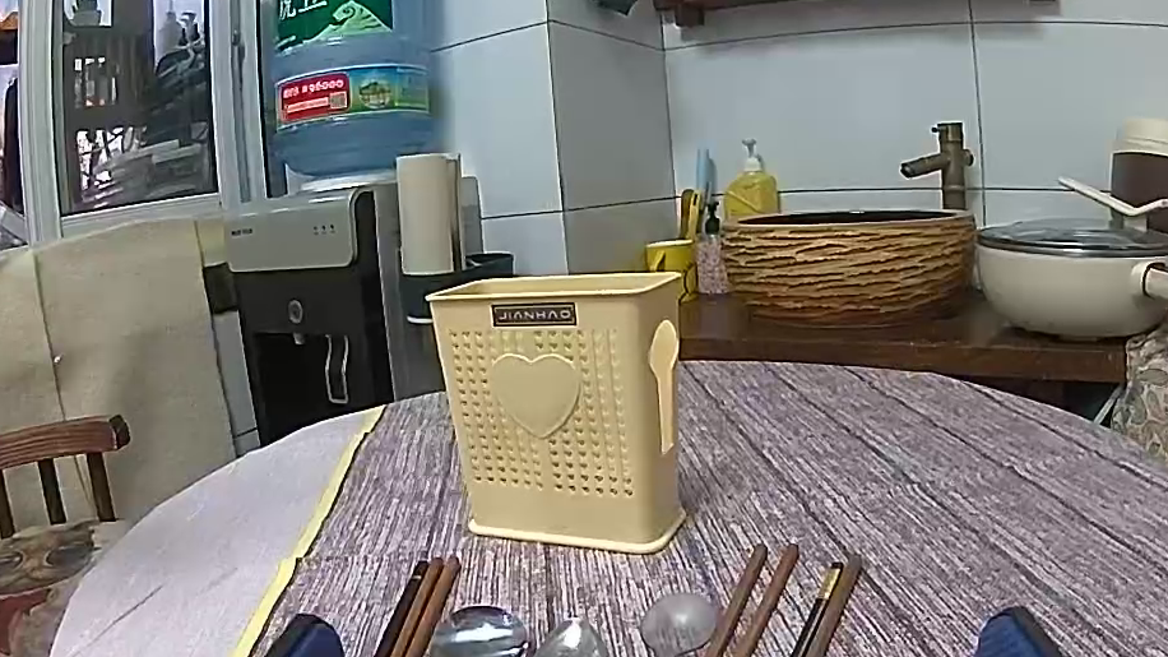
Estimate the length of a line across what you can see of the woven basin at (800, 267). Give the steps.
Real span ≈ 14.5 cm
Edges: (848, 212), (849, 321)
Span in the image = sqrt((849 - 848)^2 + (321 - 212)^2) = 109 px
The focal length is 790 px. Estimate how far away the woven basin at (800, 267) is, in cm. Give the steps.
Distance from the camera = focal length * real span / span in the image = 790 * 14.5 / 109 = 105.1 cm
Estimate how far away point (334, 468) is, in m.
0.614
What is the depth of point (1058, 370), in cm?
85.4
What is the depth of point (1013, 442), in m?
0.576
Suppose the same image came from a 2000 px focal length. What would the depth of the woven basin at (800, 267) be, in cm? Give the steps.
Distance from the camera = focal length * real span / span in the image = 2000 * 14.5 / 109 = 266.1 cm
